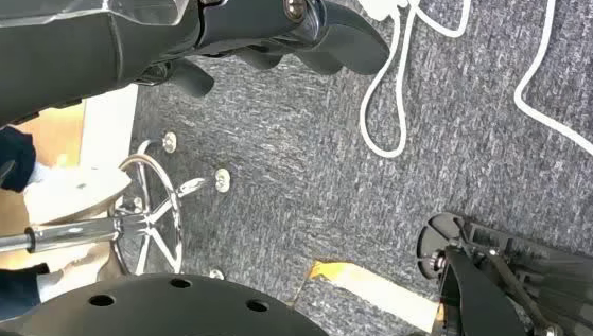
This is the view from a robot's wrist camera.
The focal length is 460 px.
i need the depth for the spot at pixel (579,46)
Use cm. 43.8 centimetres
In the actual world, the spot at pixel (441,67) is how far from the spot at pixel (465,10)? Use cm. 6.2 centimetres
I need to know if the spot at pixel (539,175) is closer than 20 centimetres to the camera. no
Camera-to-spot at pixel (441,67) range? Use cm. 52.1 centimetres
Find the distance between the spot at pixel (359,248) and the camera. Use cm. 60.1 centimetres
